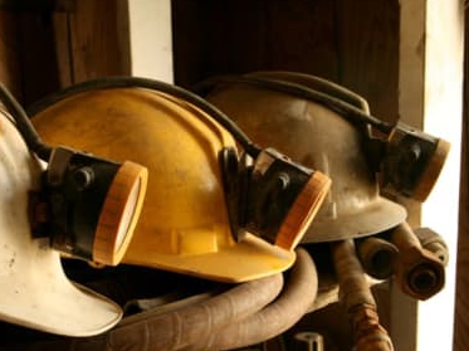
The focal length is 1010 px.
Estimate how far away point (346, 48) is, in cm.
126.7
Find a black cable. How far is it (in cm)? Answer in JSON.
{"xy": [154, 87], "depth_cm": 83.3}
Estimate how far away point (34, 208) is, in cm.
69.3
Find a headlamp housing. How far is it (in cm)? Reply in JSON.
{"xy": [89, 205], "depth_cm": 66.8}
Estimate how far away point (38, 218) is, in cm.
69.1
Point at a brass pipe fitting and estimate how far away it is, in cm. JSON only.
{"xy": [416, 264], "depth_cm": 87.8}
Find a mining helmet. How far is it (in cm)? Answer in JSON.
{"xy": [187, 179], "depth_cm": 82.7}
